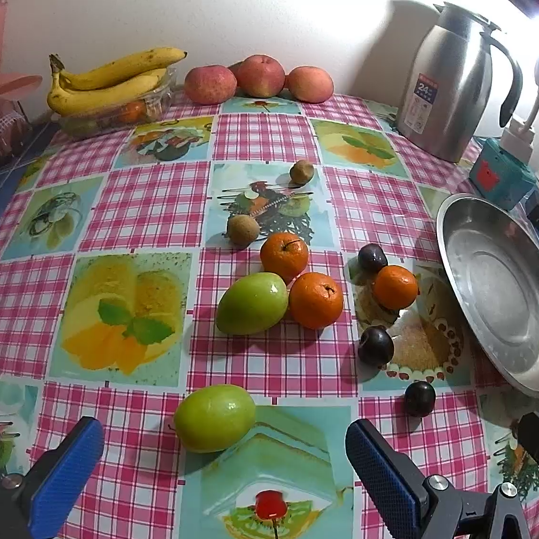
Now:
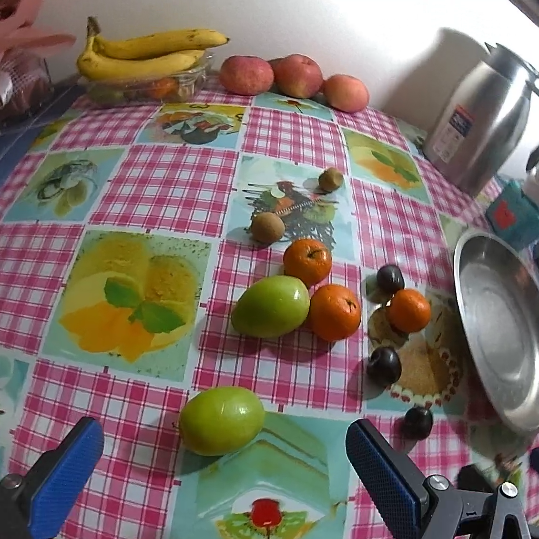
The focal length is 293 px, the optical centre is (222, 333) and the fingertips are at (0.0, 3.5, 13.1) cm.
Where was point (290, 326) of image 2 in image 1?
[270, 320]
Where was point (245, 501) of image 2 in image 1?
[248, 495]
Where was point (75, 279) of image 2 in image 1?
[71, 304]
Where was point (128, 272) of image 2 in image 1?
[118, 292]
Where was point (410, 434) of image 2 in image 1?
[413, 411]
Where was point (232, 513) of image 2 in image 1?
[236, 507]
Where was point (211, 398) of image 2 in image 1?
[199, 398]
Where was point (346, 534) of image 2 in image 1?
[357, 520]
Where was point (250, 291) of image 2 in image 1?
[228, 292]
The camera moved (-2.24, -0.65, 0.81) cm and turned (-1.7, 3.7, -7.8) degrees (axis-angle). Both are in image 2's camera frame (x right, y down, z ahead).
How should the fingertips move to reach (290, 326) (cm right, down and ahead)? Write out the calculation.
Match in image 1: (270, 320)
Lens distortion: small
With the camera's turn undone = (270, 320) rotated by (1.7, -3.7, 7.8) degrees = (253, 317)
Disparity in x = 253 - 290 = -37 px
Pixels from centre = 253 - 222 = 31 px
Depth = (focal length · move right - pixels from centre · move ahead) / disparity = (293 · (-2.24) - 31 · 0.81) / (-37) = (-656.32 - 25.11) / (-37) = -681.43 / (-37) = 18.4 cm
Right of the camera = (x - centre x) · depth / focal length = (290 - 222) · 18.4 / 293 = 4.3 cm
Down from the camera = (y - centre y) · depth / focal length = (326 - 333) · 18.4 / 293 = -0.4 cm
Offset = (right, down, depth) - fingertips = (4.3, -0.4, 18.4) - (0.0, 3.5, 13.1) = (4.3, -3.9, 5.3) cm
Between the fingers? no
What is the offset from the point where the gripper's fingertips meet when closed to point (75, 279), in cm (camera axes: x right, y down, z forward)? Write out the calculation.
Match in image 1: (71, 304)
Lens distortion: significant, but it mostly cancels in the depth
With the camera's turn undone = (71, 304) rotated by (1.7, -3.7, 7.8) degrees = (52, 272)
Disparity in x = 52 - 75 = -23 px
Pixels from centre = 52 - 222 = -170 px
Depth = (focal length · move right - pixels from centre · move ahead) / disparity = (293 · (-2.24) - (-170) · 0.81) / (-23) = (-656.32 - (-137.7)) / (-23) = -518.62 / (-23) = 22.5 cm
Right of the camera ≈ -12.6 cm
Down from the camera ≈ -4.7 cm
Offset = (right, down, depth) - fingertips = (-12.6, -4.7, 22.5) - (0.0, 3.5, 13.1) = (-12.6, -8.2, 9.4) cm
Between the fingers? no
